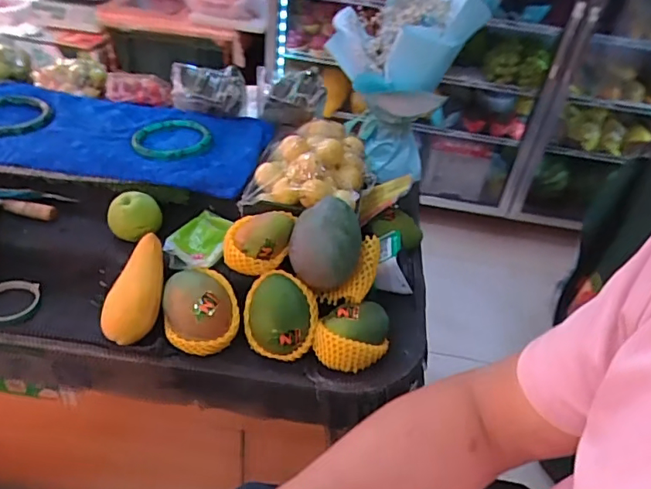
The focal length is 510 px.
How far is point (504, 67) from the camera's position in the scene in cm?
211.8

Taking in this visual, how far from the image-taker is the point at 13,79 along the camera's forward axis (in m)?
1.17

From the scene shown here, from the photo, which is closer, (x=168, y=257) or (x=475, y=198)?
(x=168, y=257)

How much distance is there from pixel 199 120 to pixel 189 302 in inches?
18.25

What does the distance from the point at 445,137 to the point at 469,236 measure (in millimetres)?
482

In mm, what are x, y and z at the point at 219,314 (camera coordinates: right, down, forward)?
(-162, 107, 784)

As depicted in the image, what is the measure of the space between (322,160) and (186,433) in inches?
24.91

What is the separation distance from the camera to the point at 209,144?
1011 mm

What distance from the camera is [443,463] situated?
380 millimetres

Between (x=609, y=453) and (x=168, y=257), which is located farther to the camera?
(x=168, y=257)

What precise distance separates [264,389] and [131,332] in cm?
22.6

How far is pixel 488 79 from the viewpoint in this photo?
212.9 centimetres

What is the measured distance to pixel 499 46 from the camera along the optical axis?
2.23 metres

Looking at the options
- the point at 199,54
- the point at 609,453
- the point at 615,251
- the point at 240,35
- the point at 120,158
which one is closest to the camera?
the point at 609,453

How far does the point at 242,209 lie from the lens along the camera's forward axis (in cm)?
94.5

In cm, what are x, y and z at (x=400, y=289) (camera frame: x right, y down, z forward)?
(13.8, 8.4, 95.3)

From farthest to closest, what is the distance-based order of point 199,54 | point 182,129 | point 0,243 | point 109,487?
point 199,54 > point 109,487 > point 182,129 > point 0,243

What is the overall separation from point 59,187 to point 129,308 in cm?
32.1

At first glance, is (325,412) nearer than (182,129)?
Yes

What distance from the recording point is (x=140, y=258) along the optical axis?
80.3 cm

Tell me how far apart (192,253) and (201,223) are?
87mm

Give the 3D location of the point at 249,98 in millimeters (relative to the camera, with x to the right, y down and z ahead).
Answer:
(-199, -381, 1343)

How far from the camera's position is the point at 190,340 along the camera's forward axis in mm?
781
